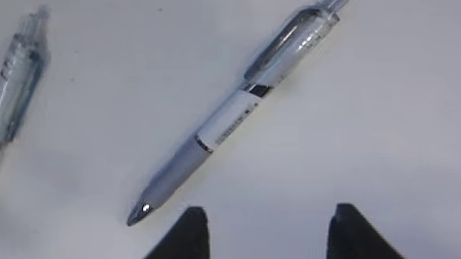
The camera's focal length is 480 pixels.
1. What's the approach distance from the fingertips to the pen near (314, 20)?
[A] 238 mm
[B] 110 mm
B
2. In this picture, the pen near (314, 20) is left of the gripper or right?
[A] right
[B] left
A
